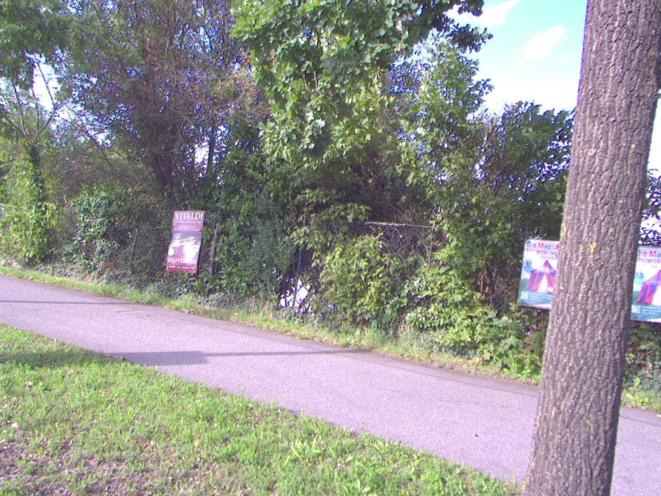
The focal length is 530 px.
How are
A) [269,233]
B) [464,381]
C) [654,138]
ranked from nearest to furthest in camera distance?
[654,138], [464,381], [269,233]

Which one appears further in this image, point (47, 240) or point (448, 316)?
point (47, 240)

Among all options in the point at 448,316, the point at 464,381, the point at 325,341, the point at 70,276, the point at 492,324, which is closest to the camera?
the point at 464,381

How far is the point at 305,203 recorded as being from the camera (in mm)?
9384

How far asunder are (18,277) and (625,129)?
13.3m

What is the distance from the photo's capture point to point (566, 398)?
5879 millimetres

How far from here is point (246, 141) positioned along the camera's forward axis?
10.1 meters

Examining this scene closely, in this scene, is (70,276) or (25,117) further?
(25,117)

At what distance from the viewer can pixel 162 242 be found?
11.8 metres

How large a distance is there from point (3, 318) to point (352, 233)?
5692 mm

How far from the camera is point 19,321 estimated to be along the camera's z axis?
7.13m

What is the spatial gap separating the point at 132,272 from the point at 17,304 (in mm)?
2595

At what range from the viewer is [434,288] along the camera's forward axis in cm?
770

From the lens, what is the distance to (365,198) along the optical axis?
9321 mm

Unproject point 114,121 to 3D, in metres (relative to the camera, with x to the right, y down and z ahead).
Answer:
(-4.42, -2.48, 10.76)

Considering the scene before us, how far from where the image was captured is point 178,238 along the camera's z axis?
10444mm

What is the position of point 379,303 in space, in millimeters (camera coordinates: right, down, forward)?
(748, 828, 8083)

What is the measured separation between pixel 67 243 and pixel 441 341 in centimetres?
928

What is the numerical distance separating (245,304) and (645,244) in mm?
7960

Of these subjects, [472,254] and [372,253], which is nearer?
[472,254]

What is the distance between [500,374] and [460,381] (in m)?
0.74

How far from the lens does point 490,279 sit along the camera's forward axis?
808 cm

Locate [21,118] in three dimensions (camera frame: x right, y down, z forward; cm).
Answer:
(-749, -301, 1270)
